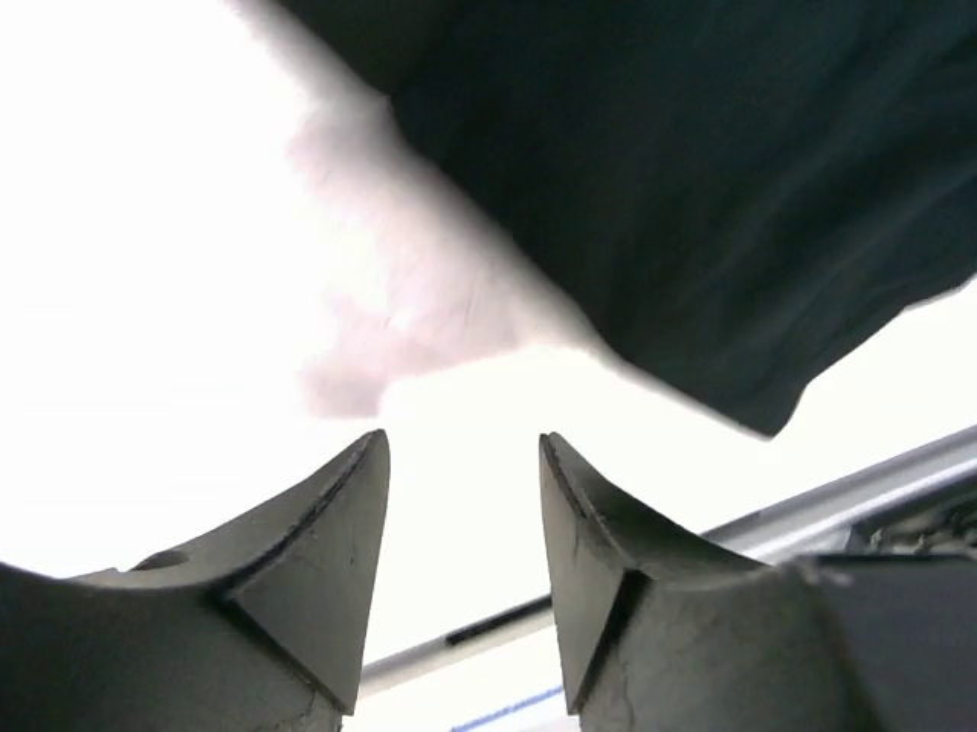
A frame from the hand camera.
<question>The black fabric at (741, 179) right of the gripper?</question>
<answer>yep</answer>
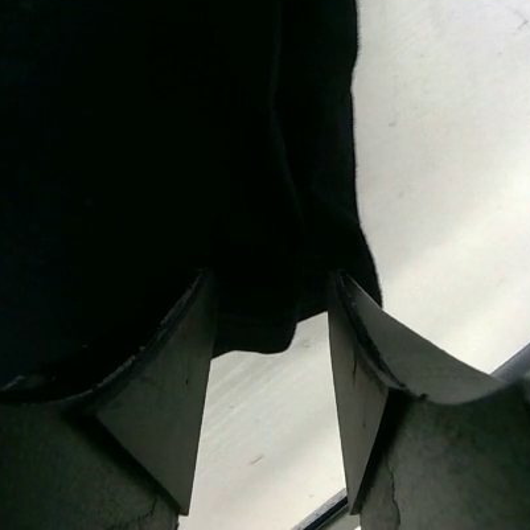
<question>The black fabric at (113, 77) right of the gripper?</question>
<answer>nope</answer>
